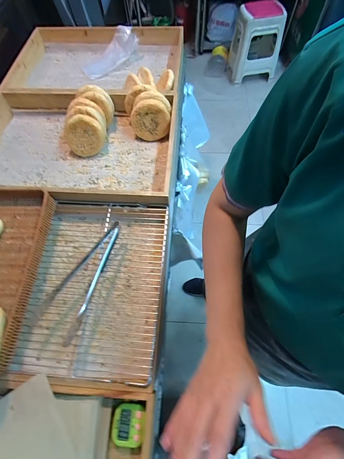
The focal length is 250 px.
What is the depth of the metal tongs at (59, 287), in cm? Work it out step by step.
Edges: (117, 221), (31, 328)
Real span ≈ 31.2 cm
Span in the image = √((117 - 31)² + (328 - 221)²) = 137 px
Depth = focal length × real span / span in the image = 250 × 31.2 / 137 = 56.9 cm
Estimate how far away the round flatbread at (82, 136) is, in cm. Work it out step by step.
Edges: (85, 115), (85, 158)
Real span ≈ 13.0 cm
Span in the image = 158 - 115 = 43 px
Depth = focal length × real span / span in the image = 250 × 13.0 / 43 = 75.6 cm
